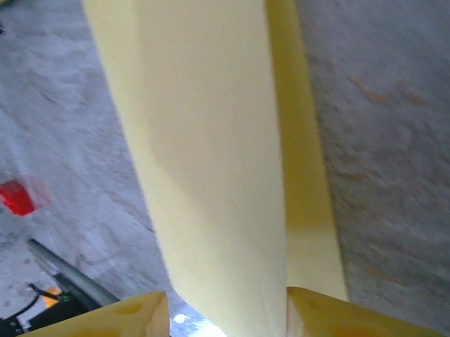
In the tool frame, the up-or-down offset from the tool line to the paper near <202, 111> is 4.2 centimeters up.
In the pointing direction, the distance still to close between the jaws and the small red block near <16, 197> is 30.4 centimeters.
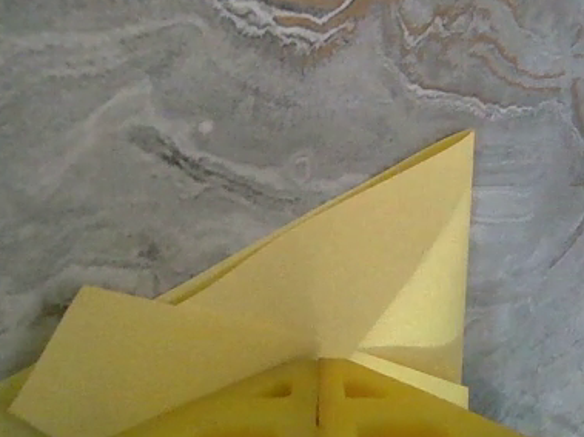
In the tool frame, the up-or-down offset from the tool line to the paper near <367, 268> is 1.7 centimeters up.
In the pointing direction, the distance still to close between the jaws and the paper near <367, 268> is 1.0 centimeters.
